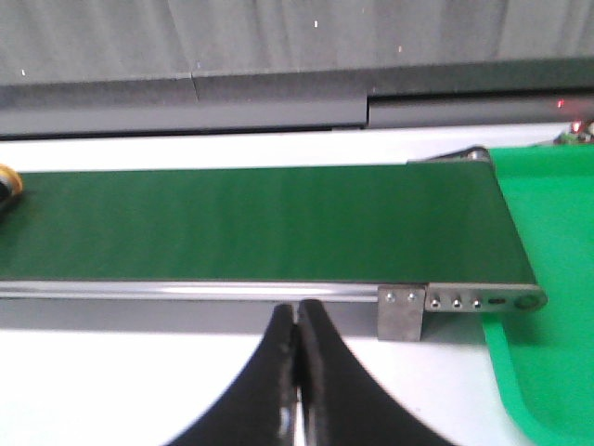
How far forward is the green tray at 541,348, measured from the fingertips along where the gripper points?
19.8 cm
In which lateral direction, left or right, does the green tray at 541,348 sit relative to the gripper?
Right
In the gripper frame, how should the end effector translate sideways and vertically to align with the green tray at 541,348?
Right by 18.5 cm, then down by 15.1 cm
